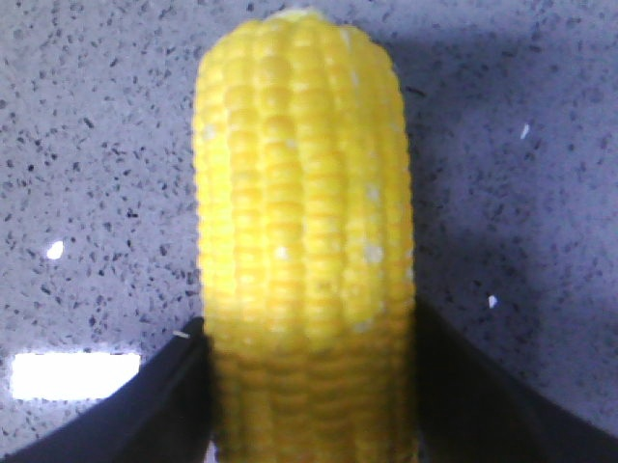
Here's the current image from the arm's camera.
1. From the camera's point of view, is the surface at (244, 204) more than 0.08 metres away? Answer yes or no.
Yes
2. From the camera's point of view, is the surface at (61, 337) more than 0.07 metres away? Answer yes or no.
Yes
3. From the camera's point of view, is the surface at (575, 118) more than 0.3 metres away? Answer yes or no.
No
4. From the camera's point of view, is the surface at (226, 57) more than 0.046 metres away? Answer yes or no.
Yes
